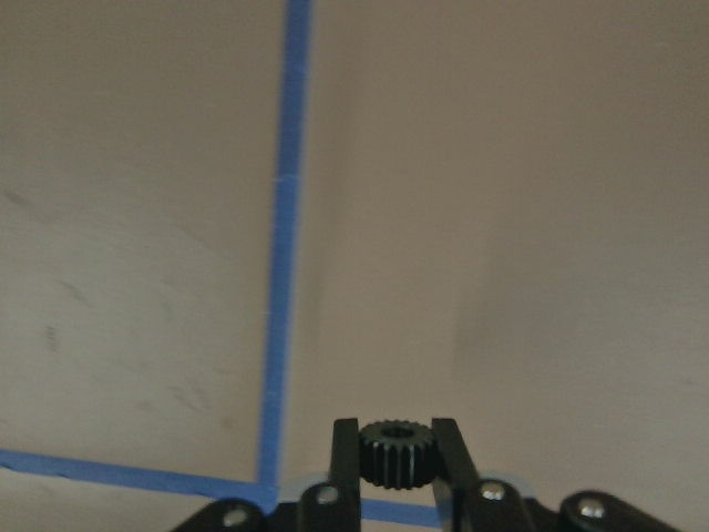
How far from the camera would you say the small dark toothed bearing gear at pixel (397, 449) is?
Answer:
Close to 13.3 cm.
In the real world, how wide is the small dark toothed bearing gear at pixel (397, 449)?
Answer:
2.0 cm, roughly.
